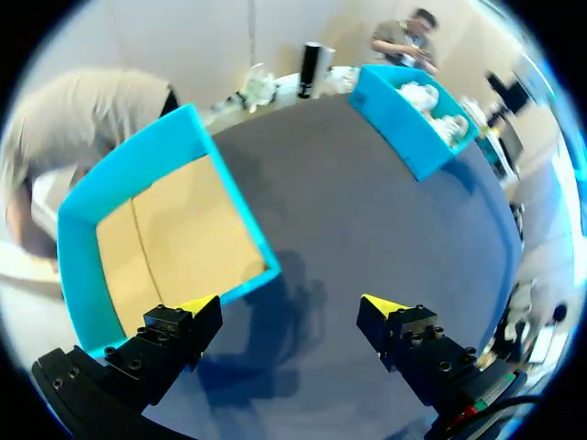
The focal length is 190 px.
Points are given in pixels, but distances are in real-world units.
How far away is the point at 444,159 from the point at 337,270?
0.336 metres

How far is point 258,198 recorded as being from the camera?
0.356m

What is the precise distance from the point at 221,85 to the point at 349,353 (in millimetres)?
1724

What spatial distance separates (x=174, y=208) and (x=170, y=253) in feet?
0.286

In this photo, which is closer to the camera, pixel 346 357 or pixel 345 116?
pixel 346 357

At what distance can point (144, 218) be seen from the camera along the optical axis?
313 mm

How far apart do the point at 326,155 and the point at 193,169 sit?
287mm

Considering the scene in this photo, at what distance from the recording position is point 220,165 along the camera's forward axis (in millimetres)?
213

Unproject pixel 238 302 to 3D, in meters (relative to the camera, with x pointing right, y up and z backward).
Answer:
(-0.089, -0.130, -0.301)

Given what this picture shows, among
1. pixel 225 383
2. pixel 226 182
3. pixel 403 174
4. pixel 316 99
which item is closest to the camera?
pixel 226 182

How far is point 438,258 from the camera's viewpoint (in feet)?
1.183

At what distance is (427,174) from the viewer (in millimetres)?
382

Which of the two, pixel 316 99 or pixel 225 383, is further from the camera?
pixel 316 99

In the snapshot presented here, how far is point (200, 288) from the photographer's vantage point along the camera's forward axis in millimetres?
297

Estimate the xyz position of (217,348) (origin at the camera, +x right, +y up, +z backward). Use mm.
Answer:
(-129, -218, -273)

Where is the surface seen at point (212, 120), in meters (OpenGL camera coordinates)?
(-0.654, 0.862, -1.341)

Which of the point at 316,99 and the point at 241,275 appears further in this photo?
the point at 316,99

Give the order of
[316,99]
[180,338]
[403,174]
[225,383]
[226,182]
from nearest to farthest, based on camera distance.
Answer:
[180,338] < [226,182] < [225,383] < [403,174] < [316,99]

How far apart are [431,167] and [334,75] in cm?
201.6

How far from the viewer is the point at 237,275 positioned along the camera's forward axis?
311 mm

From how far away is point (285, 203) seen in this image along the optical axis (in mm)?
358

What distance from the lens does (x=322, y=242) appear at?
0.345 meters

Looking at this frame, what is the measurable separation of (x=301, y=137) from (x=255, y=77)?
117.8 centimetres
